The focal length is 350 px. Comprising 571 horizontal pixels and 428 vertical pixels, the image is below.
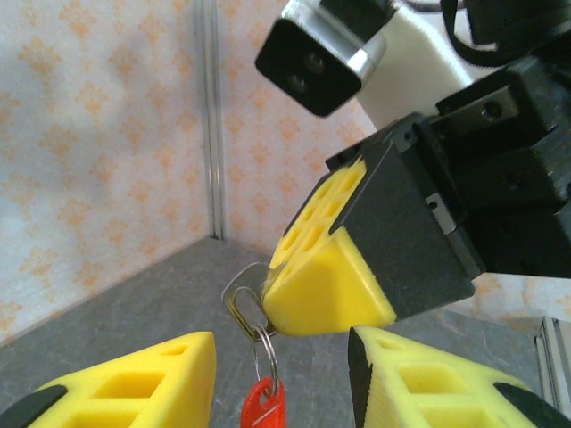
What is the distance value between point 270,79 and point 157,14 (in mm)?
659

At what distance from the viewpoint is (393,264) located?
0.359 ft

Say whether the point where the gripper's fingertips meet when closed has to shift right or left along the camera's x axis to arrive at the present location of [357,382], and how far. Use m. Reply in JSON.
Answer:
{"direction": "right", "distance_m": 0.017}

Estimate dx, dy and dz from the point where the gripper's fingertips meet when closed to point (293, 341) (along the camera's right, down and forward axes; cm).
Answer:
(1.9, 16.4, 45.4)

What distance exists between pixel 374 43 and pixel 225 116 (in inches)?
29.21

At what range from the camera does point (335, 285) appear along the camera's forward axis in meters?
0.107

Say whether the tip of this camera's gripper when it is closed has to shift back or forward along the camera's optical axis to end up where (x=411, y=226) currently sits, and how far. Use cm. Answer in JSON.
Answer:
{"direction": "forward", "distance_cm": 1.9}

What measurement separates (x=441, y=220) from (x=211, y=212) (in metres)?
0.830

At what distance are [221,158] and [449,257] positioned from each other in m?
0.798

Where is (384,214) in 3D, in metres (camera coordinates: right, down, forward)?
(0.032, 0.000, 0.110)

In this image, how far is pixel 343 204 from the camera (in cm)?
11.4

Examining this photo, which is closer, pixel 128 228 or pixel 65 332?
pixel 65 332

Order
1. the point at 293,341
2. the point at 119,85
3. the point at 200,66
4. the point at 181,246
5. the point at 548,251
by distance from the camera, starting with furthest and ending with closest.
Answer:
the point at 181,246, the point at 200,66, the point at 119,85, the point at 293,341, the point at 548,251

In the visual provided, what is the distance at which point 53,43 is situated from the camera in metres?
0.532

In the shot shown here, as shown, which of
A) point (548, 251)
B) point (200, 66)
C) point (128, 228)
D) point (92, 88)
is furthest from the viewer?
point (200, 66)

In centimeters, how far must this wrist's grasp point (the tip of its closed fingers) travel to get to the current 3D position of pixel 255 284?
2.9

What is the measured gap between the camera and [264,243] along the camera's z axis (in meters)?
0.894

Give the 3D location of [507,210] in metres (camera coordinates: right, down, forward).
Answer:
(0.076, -0.001, 0.116)

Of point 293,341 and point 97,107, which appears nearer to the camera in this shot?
point 293,341

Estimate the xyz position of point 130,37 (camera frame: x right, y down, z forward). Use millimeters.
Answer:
(-275, -324, 635)

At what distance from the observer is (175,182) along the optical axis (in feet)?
2.628

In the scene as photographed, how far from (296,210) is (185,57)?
0.415 m

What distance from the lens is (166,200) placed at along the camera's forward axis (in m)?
0.788

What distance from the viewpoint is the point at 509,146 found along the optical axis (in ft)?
0.365

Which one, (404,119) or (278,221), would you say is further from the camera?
(278,221)

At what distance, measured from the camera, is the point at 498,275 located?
2.086 ft
